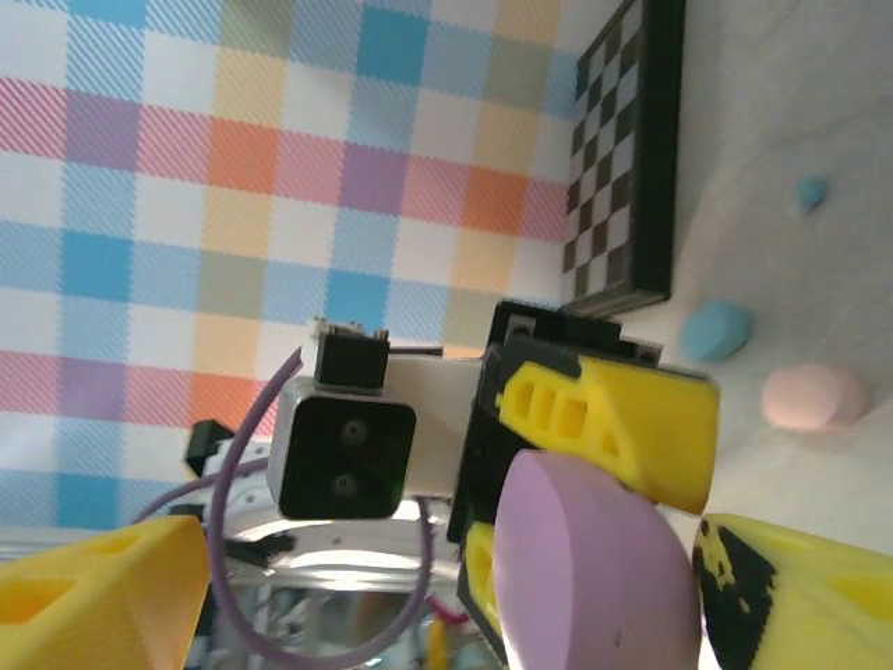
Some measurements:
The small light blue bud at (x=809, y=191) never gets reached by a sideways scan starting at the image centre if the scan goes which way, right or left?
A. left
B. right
A
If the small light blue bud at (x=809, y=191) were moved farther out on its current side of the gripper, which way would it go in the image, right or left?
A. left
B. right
B
